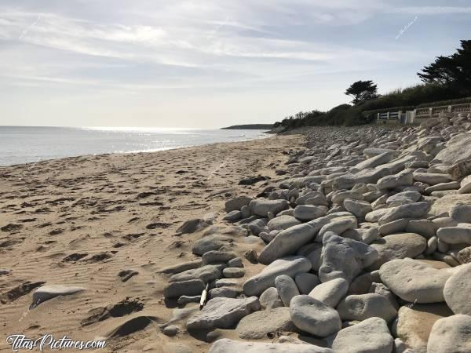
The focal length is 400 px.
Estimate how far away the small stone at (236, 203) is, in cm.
519.9
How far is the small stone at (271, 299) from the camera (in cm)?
258.4
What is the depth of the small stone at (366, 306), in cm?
219.7
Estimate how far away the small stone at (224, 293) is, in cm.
283.0
